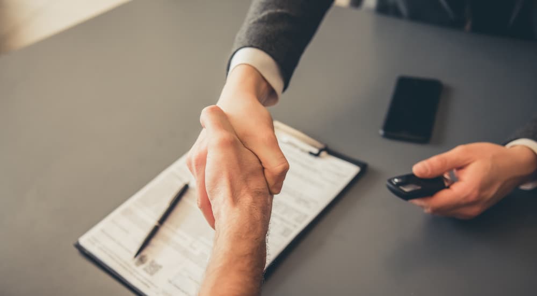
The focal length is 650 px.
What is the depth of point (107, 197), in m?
0.921
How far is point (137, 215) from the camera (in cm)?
88.9
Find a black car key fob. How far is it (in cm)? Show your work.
Pixel: (416, 186)
Endpoints: (386, 186), (452, 182)
Span in pixels = √((452 − 386)² + (186 − 182)²) = 66 px
Actual span ≈ 8.6 cm
Distance = focal length × actual span ÷ span in pixels = 650 × 8.6 ÷ 66 = 84.7 cm
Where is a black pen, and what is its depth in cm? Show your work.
Pixel: (162, 218)
Endpoints: (135, 258), (187, 183)
Span in pixels = √((187 − 135)² + (258 − 183)²) = 91 px
Actual span ≈ 12.3 cm
Distance = focal length × actual span ÷ span in pixels = 650 × 12.3 ÷ 91 = 87.9 cm
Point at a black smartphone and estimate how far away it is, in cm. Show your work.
Pixel: (412, 110)
Endpoints: (398, 139), (426, 78)
Span in pixels = √((426 − 398)² + (139 − 78)²) = 67 px
Actual span ≈ 10.3 cm
Distance = focal length × actual span ÷ span in pixels = 650 × 10.3 ÷ 67 = 99.9 cm
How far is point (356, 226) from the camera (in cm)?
85.5
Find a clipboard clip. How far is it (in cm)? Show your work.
Pixel: (299, 140)
Endpoints: (274, 126), (323, 152)
Span in pixels = √((323 − 274)² + (152 − 126)²) = 55 px
Actual span ≈ 8.2 cm
Distance = focal length × actual span ÷ span in pixels = 650 × 8.2 ÷ 55 = 96.9 cm
